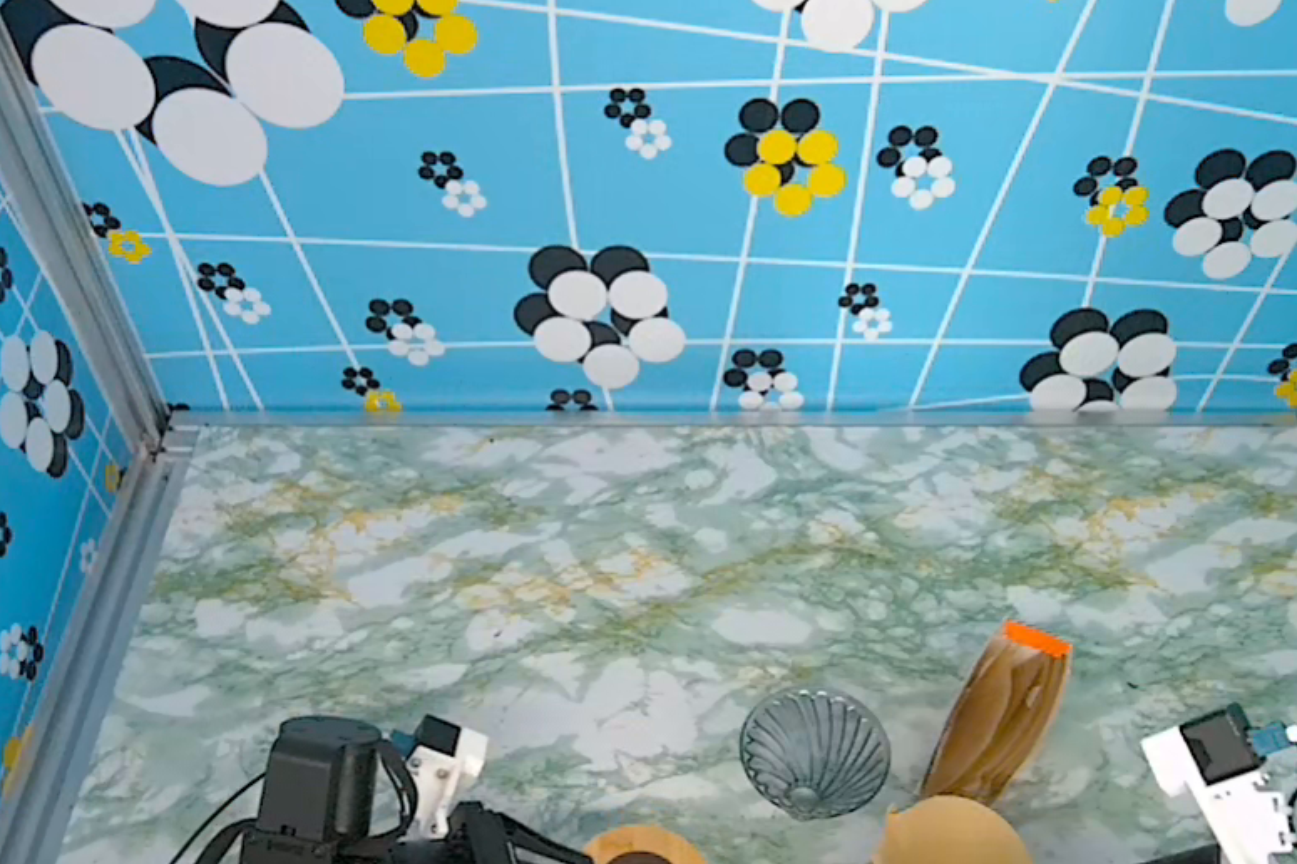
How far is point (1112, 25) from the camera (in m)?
0.958
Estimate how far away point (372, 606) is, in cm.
109.5
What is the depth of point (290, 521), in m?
1.152
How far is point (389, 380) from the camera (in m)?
1.245
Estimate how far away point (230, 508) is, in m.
1.167
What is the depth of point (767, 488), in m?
1.187
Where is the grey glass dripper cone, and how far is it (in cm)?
(809, 752), 95.2 cm
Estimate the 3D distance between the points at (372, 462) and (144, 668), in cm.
28.6
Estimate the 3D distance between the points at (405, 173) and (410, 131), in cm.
5.0
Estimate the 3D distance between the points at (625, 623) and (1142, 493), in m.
0.511
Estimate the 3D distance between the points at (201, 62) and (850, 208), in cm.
55.2
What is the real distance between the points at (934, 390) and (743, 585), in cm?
31.5
